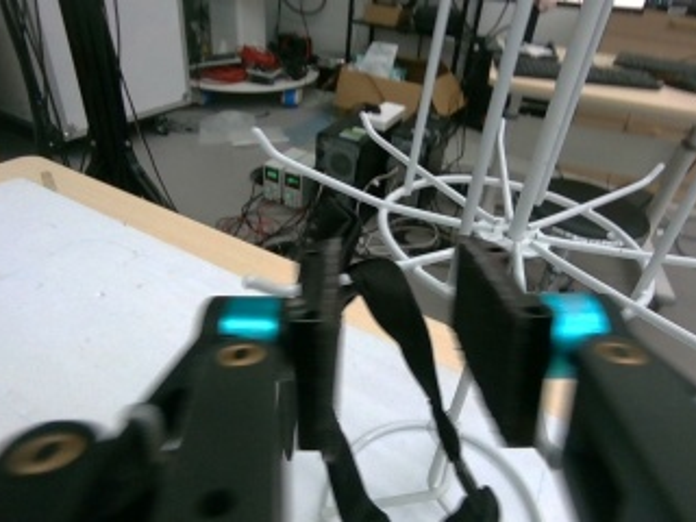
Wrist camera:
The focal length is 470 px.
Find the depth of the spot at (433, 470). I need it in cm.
30.1 cm
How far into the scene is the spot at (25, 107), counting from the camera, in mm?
2011 mm
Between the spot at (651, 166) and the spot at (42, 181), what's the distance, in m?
1.762 m
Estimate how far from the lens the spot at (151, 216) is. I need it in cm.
57.1 cm
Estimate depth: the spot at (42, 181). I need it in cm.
62.7 cm
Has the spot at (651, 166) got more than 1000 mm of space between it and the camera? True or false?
true
